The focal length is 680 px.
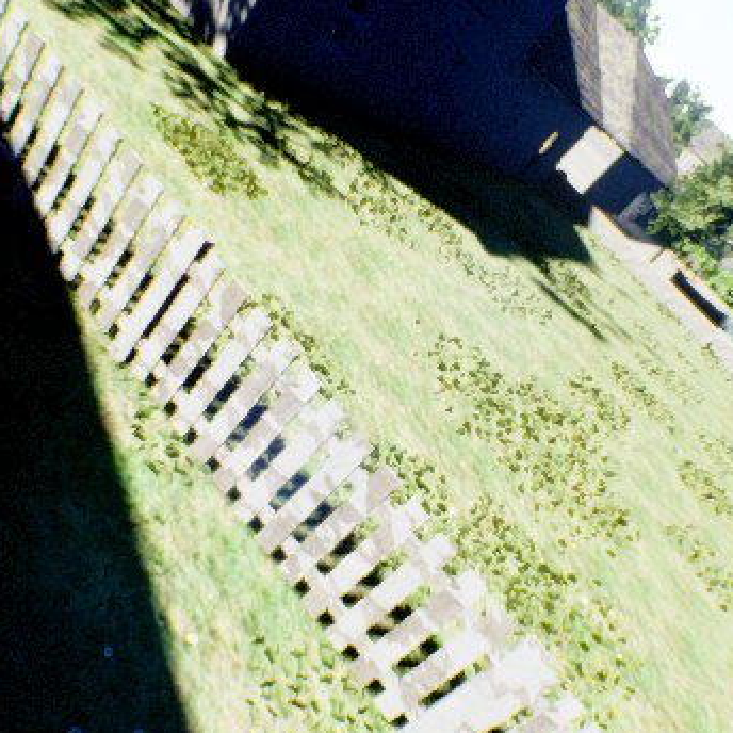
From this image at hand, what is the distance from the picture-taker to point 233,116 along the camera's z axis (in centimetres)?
1097

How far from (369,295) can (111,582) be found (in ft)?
19.8

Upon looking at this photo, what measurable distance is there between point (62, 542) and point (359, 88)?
557 inches

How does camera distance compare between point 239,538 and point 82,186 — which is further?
point 82,186

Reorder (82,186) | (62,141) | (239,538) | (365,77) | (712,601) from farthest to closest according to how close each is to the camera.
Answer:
(365,77) → (712,601) → (62,141) → (82,186) → (239,538)

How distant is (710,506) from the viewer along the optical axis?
1295 centimetres

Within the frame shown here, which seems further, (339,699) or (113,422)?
(113,422)

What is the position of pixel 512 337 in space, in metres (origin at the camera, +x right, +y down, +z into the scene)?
(2.67, -0.53, 12.29)

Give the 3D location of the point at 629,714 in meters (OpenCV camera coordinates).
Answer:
(2.55, 3.36, 6.44)

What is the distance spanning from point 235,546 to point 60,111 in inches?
142

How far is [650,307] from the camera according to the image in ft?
86.5

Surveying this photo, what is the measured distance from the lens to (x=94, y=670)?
367 cm

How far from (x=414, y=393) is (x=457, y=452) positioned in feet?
2.98

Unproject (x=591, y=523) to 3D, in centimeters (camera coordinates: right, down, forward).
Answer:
(296, 205, 880)

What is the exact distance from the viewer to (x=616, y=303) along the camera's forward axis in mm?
21957

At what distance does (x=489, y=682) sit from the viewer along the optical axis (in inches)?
162

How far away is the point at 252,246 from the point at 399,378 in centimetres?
237

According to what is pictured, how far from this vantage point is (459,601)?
4.17 metres

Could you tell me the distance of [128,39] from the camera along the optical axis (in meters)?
10.4

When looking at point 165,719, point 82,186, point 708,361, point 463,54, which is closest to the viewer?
point 165,719

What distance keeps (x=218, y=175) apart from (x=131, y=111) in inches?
50.1

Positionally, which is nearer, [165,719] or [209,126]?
[165,719]

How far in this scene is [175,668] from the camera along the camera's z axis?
3973mm
